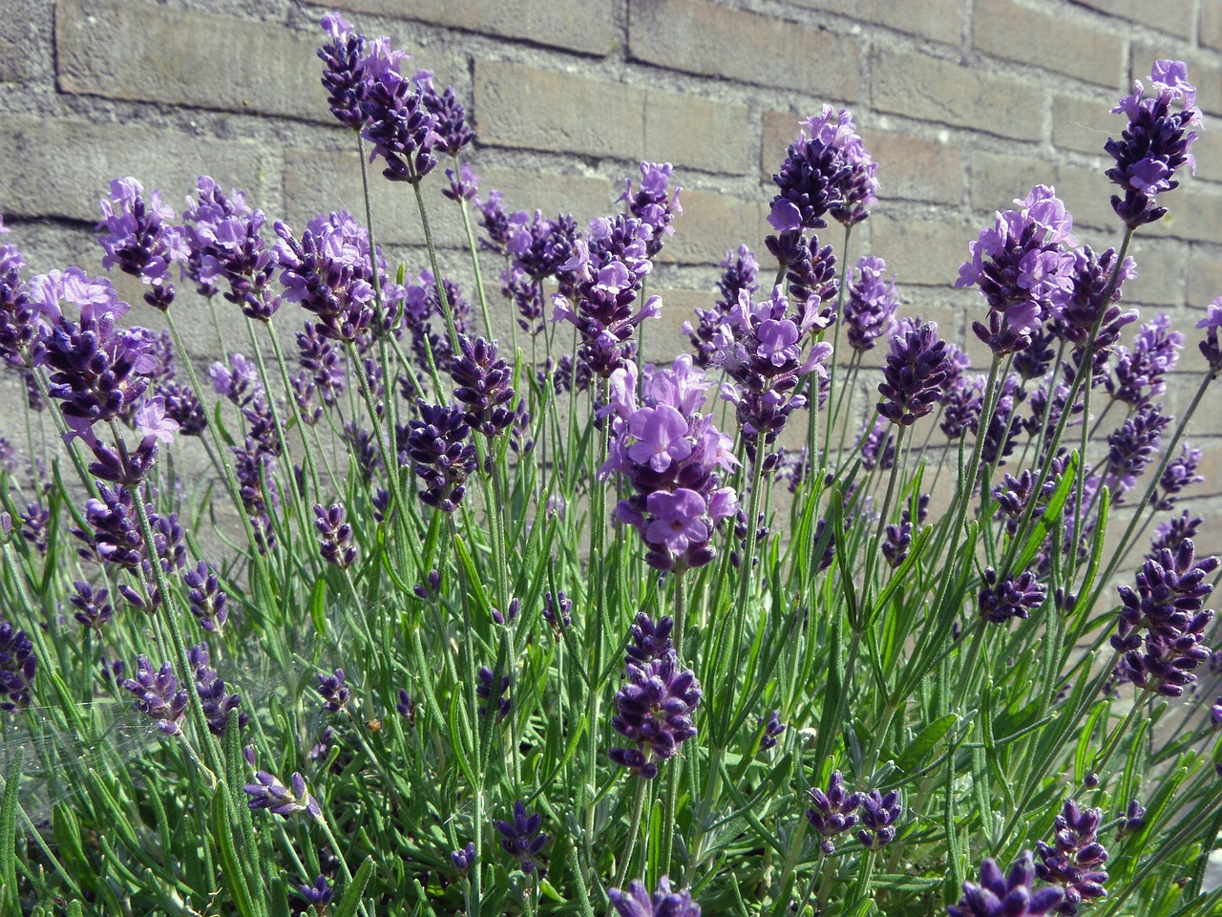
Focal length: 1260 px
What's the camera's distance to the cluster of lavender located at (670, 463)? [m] about 0.285 m
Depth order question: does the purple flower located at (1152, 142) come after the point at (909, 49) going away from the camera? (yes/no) no
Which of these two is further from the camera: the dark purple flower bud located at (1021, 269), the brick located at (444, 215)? the brick
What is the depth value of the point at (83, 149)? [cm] about 58.7 cm
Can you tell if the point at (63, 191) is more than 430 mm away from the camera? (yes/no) yes
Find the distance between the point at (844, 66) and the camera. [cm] about 80.7 cm
